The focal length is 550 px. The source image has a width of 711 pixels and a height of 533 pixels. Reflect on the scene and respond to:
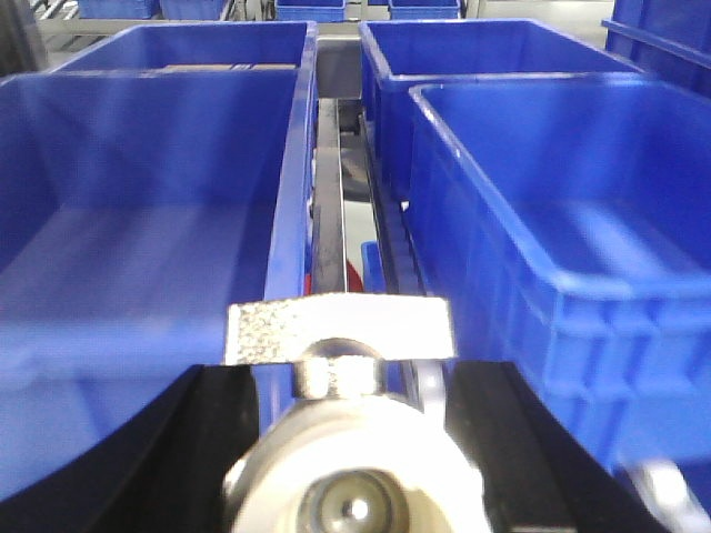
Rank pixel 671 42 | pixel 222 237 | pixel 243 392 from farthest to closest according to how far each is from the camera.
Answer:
pixel 671 42
pixel 222 237
pixel 243 392

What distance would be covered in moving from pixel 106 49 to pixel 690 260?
2.639ft

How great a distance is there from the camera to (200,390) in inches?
4.09

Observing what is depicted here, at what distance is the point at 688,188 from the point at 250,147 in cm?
49.3

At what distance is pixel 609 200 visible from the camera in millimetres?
707

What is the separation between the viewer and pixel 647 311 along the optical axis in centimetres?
28.9

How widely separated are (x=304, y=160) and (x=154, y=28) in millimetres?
678

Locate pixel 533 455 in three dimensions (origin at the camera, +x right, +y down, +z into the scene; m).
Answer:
(0.028, 0.032, 0.083)

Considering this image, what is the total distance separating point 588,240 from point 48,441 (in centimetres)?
55.8

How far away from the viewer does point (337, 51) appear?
1215 millimetres

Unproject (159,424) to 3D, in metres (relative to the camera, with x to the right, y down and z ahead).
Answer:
(-0.030, 0.029, 0.089)

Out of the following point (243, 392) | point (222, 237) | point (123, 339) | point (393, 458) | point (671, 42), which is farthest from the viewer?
point (671, 42)

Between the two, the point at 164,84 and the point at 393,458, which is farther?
the point at 164,84

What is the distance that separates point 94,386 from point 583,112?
1.999ft

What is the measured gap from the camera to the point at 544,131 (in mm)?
669

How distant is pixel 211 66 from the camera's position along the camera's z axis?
3.251 ft

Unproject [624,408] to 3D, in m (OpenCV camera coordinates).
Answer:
(0.168, 0.099, 0.332)

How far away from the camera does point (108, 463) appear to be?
0.078 metres

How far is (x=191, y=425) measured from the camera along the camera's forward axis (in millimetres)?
95

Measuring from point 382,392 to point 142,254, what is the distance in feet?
1.797

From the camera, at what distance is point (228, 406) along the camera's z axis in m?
0.107

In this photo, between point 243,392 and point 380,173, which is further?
point 380,173

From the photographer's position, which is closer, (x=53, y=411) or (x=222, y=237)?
(x=53, y=411)
